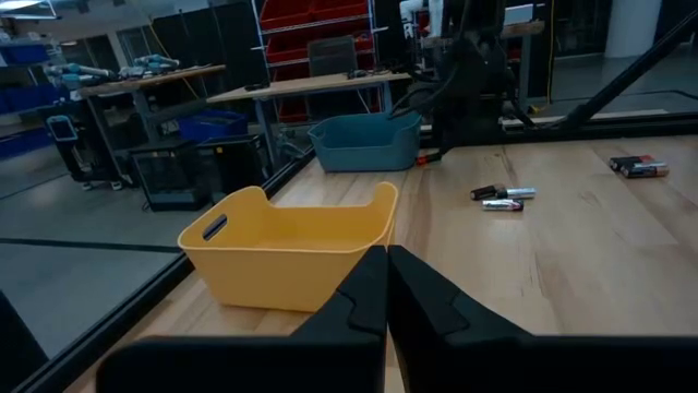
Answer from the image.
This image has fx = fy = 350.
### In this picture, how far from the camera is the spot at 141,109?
10.6 feet.

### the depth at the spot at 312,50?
11.1 feet.

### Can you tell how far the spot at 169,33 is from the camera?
13.4 feet.

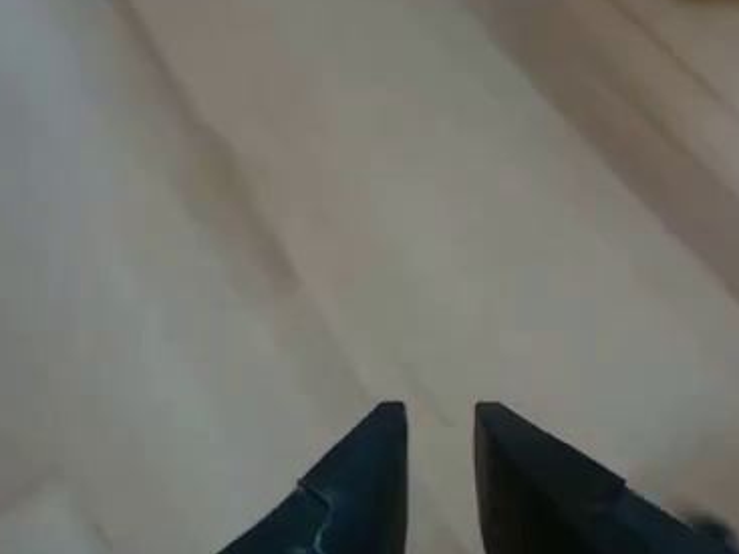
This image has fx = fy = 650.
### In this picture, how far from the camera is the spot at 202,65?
0.9 feet.

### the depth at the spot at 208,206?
0.8 feet.

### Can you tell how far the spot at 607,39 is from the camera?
0.8 feet.

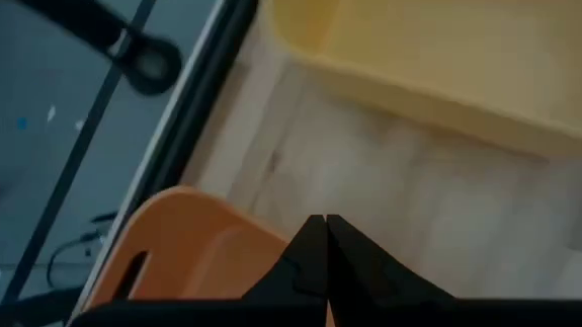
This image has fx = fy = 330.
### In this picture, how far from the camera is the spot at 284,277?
0.2 feet.

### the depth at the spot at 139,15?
4.4 feet.

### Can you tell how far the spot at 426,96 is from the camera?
0.5 feet.

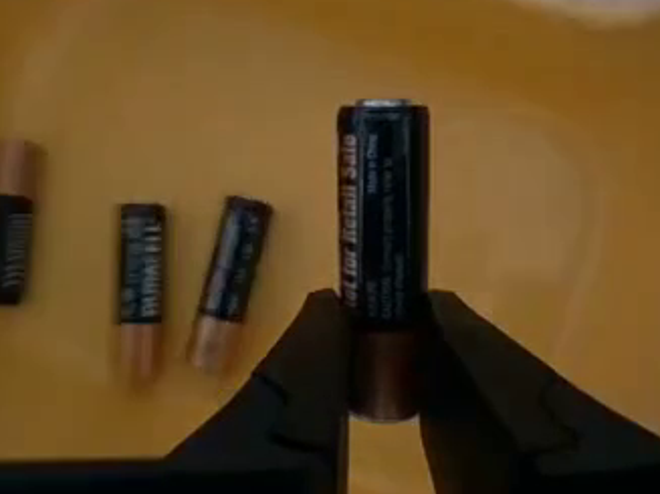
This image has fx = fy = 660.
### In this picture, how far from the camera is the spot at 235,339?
0.6 feet.

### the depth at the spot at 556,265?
0.6 feet.

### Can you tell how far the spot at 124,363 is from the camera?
0.6 feet.

